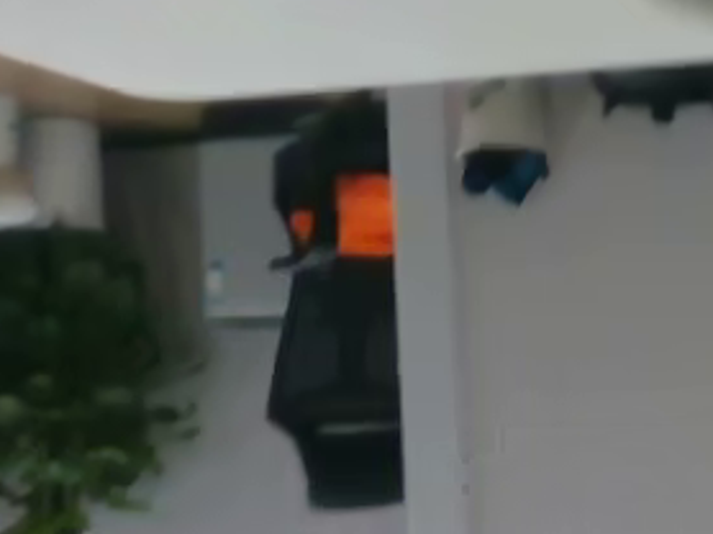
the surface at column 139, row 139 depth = 448.3 cm
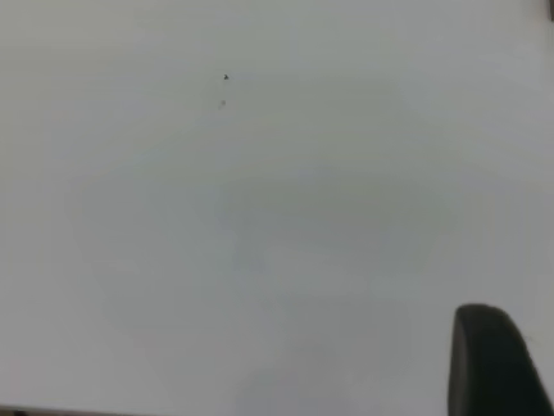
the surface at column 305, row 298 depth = 47.6 cm
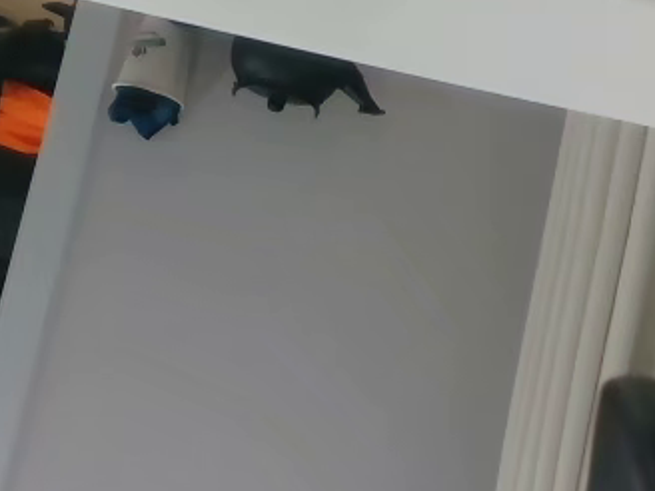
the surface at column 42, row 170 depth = 133.6 cm
